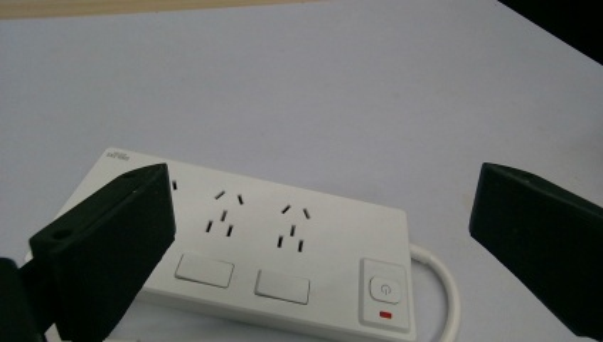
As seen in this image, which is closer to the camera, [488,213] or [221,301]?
[488,213]

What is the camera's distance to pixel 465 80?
380 millimetres

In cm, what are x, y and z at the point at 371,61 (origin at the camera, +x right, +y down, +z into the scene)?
(8.5, -13.2, 37.2)

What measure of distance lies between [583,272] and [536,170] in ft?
0.944

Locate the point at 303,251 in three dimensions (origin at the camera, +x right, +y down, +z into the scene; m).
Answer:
(0.001, 0.048, 0.186)

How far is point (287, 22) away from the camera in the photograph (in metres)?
0.397

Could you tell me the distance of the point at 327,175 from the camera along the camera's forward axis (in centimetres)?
25.5

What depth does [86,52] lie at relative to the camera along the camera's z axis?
0.304 m

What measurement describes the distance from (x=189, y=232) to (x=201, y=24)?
0.279m

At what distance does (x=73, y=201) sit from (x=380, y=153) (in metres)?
0.232

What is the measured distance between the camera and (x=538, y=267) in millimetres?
75

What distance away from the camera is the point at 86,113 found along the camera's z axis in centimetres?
25.8

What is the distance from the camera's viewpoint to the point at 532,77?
0.416m

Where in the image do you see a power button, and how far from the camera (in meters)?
(384, 288), 0.177 meters

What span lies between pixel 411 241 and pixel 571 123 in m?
0.294

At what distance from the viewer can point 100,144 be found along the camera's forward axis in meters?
0.242

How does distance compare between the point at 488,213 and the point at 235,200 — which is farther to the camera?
the point at 235,200

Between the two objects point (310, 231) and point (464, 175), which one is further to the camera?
point (464, 175)
